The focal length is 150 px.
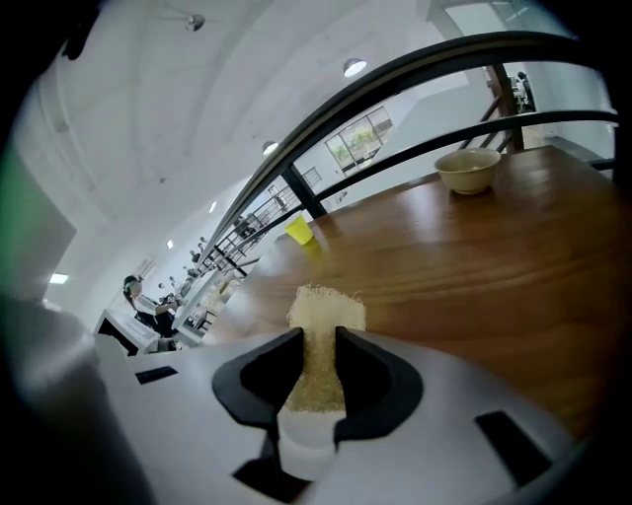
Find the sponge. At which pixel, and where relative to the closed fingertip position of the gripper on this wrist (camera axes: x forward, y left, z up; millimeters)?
[321,325], offset (0, -9, -1)

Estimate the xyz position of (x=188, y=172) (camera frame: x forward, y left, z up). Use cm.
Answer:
(273.4, 324.8, 206.4)

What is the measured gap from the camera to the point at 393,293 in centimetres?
15.7

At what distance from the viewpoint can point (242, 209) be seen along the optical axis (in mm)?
806

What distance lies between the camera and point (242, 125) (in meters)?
3.13

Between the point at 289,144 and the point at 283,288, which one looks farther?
the point at 289,144

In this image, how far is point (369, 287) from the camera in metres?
0.18

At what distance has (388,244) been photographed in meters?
0.22

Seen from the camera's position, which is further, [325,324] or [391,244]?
[391,244]

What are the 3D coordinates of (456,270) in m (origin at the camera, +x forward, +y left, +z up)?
(0.125, -0.147, -0.017)

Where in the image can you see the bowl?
(468, 170)

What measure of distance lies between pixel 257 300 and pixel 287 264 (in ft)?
0.39

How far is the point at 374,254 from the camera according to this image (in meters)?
0.22

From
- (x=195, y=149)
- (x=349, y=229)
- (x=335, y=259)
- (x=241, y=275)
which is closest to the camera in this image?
(x=335, y=259)

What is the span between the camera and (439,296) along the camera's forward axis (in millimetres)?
121

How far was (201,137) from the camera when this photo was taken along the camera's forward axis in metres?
2.54

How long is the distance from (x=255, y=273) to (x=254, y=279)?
0.04m

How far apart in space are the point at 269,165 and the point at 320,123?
0.26m

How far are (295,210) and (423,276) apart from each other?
2.010ft
